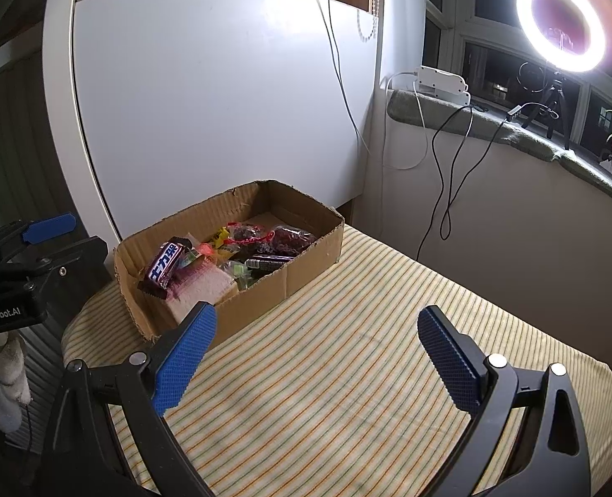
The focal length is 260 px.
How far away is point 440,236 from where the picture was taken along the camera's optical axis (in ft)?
1.992

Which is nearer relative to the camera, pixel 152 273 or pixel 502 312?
pixel 152 273

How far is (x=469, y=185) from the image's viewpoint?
49.0 cm

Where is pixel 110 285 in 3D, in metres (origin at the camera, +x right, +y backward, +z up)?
(-0.284, -0.288, -0.058)

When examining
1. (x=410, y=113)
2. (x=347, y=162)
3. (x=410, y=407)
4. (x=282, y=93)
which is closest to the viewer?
(x=410, y=407)

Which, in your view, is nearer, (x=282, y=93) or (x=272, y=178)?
(x=282, y=93)

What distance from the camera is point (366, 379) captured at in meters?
0.217

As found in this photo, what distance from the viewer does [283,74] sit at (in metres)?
0.357

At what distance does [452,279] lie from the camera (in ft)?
2.059

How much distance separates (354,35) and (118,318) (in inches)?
26.11

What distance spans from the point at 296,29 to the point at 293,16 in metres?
0.028

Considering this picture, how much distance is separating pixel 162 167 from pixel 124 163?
5.7 centimetres

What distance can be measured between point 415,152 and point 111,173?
0.626 meters

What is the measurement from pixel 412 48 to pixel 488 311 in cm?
76.1

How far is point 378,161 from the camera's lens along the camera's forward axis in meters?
0.650

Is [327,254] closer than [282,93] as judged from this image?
Yes

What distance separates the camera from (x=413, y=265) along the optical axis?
0.333 metres

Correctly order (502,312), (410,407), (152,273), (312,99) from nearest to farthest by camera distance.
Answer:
1. (410,407)
2. (152,273)
3. (502,312)
4. (312,99)

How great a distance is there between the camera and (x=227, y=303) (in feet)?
0.696

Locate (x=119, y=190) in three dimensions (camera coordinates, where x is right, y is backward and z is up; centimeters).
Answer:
(-24.8, -26.4, 7.2)

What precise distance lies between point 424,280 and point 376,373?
15.0 cm

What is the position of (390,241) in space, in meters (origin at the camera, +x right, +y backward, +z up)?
(0.254, -0.744, 0.019)

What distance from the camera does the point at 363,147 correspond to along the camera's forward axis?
0.639m
